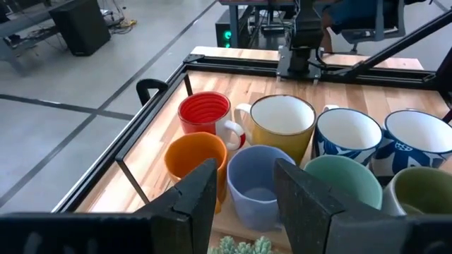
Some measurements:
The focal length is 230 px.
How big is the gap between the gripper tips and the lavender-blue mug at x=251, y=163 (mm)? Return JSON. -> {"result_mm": 214}
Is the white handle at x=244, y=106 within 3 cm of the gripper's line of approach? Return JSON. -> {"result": false}
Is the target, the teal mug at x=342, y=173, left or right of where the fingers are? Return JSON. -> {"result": "right"}
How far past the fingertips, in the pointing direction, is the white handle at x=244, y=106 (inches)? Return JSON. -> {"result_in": 10.6}
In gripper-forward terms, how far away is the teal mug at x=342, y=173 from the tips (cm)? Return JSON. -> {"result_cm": 16.1}
